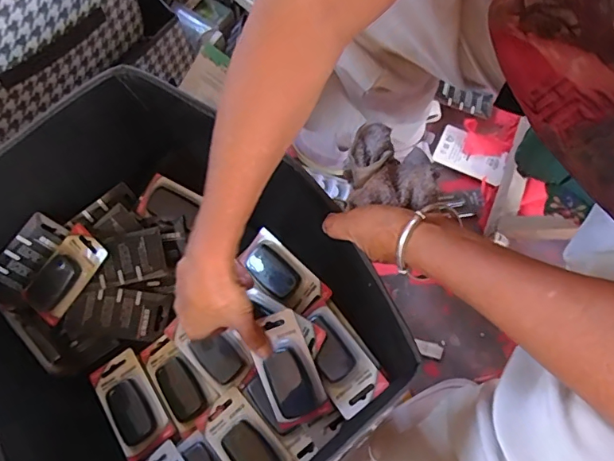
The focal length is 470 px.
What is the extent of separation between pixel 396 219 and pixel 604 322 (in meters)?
0.146

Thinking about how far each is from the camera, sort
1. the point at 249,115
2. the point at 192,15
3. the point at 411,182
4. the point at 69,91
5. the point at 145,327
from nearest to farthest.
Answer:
1. the point at 249,115
2. the point at 411,182
3. the point at 145,327
4. the point at 69,91
5. the point at 192,15

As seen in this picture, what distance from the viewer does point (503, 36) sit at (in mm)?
272

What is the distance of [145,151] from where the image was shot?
675 mm

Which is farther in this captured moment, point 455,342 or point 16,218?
point 455,342

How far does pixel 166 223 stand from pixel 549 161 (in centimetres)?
41.1

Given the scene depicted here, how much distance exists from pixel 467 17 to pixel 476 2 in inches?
0.48

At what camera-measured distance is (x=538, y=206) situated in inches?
29.14

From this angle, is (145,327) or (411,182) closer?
(411,182)

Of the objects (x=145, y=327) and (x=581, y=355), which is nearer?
(x=581, y=355)

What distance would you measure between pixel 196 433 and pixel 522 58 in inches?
17.78

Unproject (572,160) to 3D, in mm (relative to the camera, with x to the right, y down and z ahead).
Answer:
(156, -41, 276)

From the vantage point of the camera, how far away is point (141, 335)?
545 millimetres

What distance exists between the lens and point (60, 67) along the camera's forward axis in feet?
1.948

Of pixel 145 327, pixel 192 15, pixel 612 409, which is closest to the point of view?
pixel 612 409

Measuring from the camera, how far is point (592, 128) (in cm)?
25.6

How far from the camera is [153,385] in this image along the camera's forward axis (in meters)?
0.518

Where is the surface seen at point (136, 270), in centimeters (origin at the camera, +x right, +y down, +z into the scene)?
(-19.4, 4.6, 53.4)

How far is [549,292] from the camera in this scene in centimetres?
26.5

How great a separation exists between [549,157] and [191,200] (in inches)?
15.28

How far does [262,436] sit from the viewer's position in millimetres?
483

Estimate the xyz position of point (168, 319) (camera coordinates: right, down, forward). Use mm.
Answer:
(-160, 103, 541)

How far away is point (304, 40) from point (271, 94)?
0.134 feet
